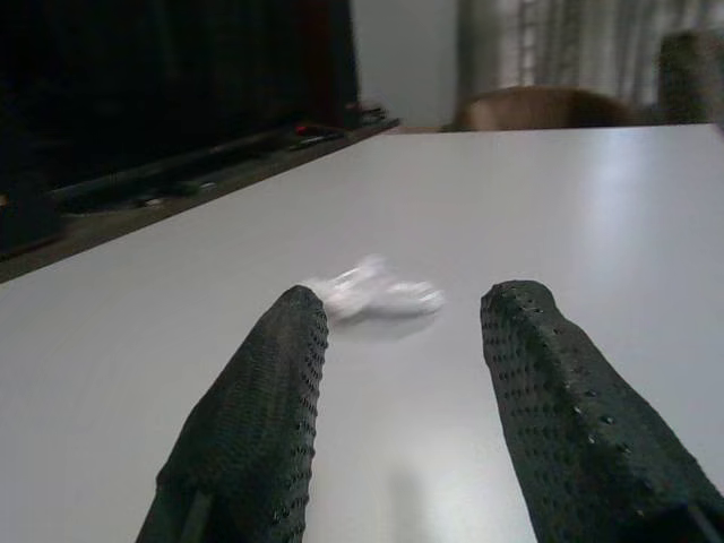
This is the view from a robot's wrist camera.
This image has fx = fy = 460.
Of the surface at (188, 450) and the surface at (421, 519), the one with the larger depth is the surface at (421, 519).
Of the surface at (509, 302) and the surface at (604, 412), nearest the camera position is the surface at (604, 412).
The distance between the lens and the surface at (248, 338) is 8 cm.
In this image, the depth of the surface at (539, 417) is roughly 7 cm.
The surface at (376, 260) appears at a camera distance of 42 cm.
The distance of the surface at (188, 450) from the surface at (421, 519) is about 15 cm.
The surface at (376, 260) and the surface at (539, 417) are 35 cm apart.
